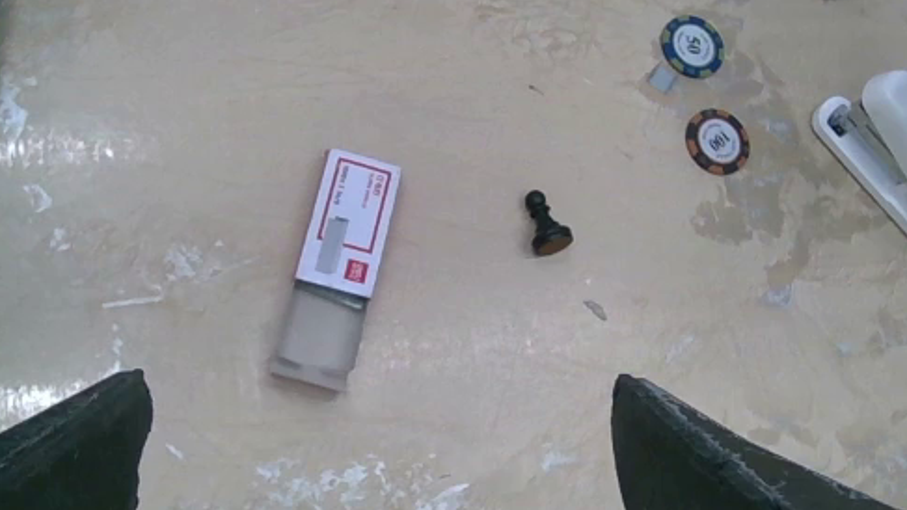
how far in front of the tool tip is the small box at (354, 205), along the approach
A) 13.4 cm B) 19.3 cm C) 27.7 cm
B
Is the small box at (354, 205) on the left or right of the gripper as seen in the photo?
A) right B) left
B
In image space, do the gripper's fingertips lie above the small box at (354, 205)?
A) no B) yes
A
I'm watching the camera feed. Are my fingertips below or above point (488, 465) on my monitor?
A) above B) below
A
